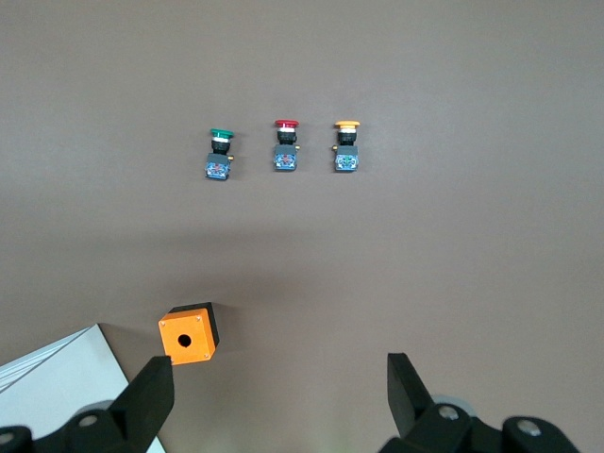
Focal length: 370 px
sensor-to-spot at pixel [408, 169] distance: 604 mm
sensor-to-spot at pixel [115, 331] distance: 652 mm
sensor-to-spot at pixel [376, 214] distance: 615 mm
